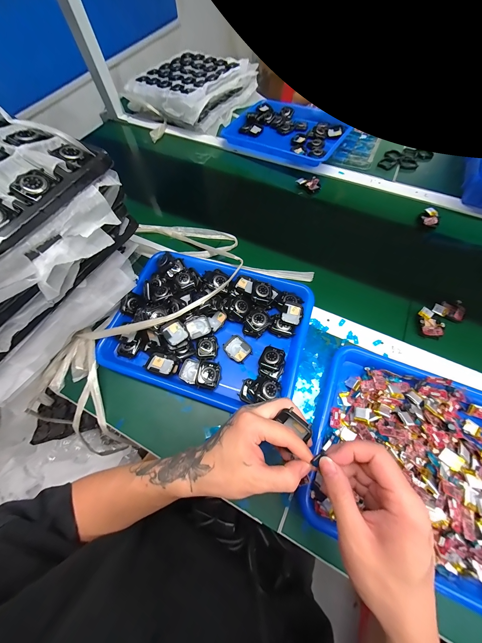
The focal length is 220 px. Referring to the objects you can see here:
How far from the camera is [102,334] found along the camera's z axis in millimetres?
383

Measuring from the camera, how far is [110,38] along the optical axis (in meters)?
1.078

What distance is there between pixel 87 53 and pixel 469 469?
46.78 inches

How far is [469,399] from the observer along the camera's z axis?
1.093 ft

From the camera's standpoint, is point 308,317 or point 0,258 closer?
point 0,258

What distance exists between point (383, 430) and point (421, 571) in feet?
0.542

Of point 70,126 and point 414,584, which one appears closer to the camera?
point 414,584

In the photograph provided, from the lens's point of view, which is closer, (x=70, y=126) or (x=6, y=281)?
(x=6, y=281)

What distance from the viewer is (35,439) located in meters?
0.698

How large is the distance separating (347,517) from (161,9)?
2.183 metres

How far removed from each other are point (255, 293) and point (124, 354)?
0.885ft

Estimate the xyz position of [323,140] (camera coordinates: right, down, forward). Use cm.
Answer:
(22.7, -49.8, 61.4)

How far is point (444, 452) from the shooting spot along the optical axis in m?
0.286

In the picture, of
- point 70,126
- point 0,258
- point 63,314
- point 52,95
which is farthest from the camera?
point 70,126

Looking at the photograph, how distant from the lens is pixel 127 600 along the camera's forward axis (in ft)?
0.686

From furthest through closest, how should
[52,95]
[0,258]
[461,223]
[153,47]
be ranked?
[153,47], [52,95], [461,223], [0,258]

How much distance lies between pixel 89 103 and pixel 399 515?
1.820 metres

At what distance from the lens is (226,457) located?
0.209 metres

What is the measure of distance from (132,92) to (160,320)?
0.763 meters

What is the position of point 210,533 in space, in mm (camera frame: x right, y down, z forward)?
(-46, 322, 339)

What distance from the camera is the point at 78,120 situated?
1.155 metres

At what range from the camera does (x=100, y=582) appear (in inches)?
8.33

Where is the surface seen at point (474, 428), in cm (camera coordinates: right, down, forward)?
(33.6, 15.5, 32.2)
